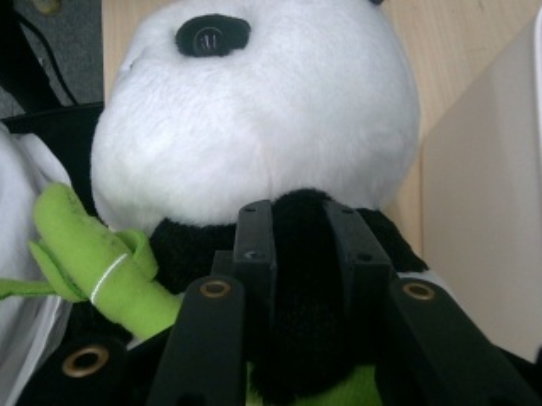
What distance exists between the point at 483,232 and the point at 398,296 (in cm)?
16.0

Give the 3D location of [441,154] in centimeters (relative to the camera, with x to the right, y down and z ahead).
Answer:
(12.1, -3.5, 26.7)

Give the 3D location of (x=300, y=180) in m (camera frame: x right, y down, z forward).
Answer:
(0.010, -0.008, 0.125)

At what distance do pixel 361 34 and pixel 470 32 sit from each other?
252 mm

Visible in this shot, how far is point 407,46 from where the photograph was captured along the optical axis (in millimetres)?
326

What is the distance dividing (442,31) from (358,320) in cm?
33.4

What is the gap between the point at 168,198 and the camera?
118mm

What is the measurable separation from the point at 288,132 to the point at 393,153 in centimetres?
5.0

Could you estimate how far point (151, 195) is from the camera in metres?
0.120

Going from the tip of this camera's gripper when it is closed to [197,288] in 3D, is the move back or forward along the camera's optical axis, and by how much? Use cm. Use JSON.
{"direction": "back", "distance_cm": 4.2}

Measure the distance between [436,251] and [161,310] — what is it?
0.728ft

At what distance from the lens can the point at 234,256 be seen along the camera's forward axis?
0.257 feet

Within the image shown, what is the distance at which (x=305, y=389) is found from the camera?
8.0cm

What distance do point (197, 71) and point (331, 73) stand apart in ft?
0.163

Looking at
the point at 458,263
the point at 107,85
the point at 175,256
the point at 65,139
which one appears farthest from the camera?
the point at 65,139

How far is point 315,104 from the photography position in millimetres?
139

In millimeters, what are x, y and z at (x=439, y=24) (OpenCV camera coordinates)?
(150, -159, 331)

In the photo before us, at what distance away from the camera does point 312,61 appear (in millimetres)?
138

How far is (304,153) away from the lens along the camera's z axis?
124 mm

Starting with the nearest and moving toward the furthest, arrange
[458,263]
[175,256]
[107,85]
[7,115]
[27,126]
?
[175,256] < [458,263] < [107,85] < [27,126] < [7,115]

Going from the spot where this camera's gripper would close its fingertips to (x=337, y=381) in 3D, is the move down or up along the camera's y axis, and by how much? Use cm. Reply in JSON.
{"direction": "down", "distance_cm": 3.1}

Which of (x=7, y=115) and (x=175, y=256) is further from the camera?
(x=7, y=115)

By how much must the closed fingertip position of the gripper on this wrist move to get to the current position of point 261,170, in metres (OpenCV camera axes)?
(-0.008, -0.019, 0.003)

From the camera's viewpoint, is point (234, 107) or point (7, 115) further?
point (7, 115)

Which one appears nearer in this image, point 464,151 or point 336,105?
point 336,105

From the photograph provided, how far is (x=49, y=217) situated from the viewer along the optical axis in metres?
0.105

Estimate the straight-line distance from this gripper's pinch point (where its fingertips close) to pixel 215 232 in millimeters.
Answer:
23
